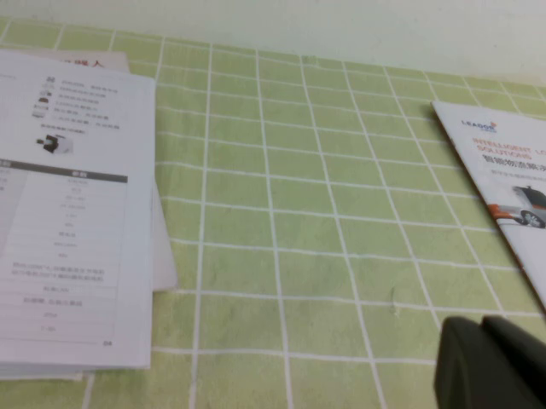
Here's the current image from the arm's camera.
**Question:** Which one's further back, the spot at pixel (218,88) or the spot at pixel (449,25)?
[1] the spot at pixel (218,88)
[2] the spot at pixel (449,25)
**Answer:** 2

**Question:** depth from camera for the spot at pixel (206,337)
[1] 48.1 cm
[2] 28.6 cm
[3] 10.1 cm
[4] 17.0 cm
**Answer:** 2

**Question:** Estimate how far from the lens the spot at pixel (304,313) is.
[1] 51.9 cm
[2] 31.2 cm
[3] 86.4 cm
**Answer:** 2

**Question:** Tell me the distance from the viewpoint to the spot at pixel (426,340).
[1] 31.5 cm
[2] 18.3 cm
**Answer:** 1

**Question:** Need depth of the spot at pixel (25,365) from the camera.
[1] 35.0 cm
[2] 16.9 cm
[3] 50.4 cm
[4] 24.3 cm
**Answer:** 4

**Question:** Estimate how far from the lens the spot at pixel (303,393) is.
[1] 27.2 cm
[2] 52.2 cm
[3] 100.2 cm
[4] 14.2 cm
**Answer:** 1

**Question:** dist the spot at pixel (25,365) to the spot at pixel (206,337)?
[1] 9.0 cm
[2] 4.1 cm
[3] 1.9 cm
[4] 0.9 cm
**Answer:** 1

**Question:** How far is the spot at pixel (449,25) to the spot at pixel (218,88)?
[1] 52.3 cm
[2] 16.0 cm
[3] 28.9 cm
**Answer:** 3

